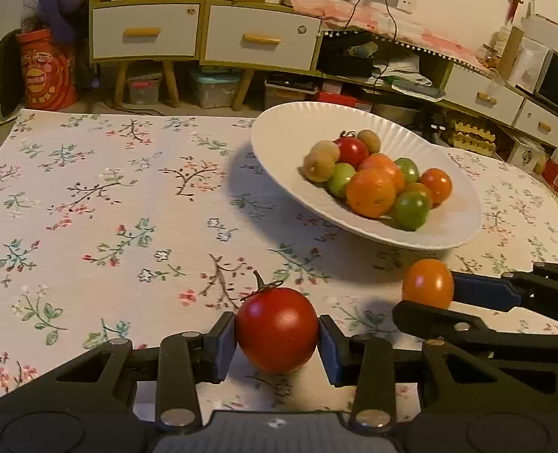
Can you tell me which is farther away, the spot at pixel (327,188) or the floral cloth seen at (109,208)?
spot at pixel (327,188)
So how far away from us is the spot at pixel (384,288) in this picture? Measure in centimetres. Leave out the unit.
21.5
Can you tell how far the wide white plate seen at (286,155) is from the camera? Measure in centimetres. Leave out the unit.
26.7
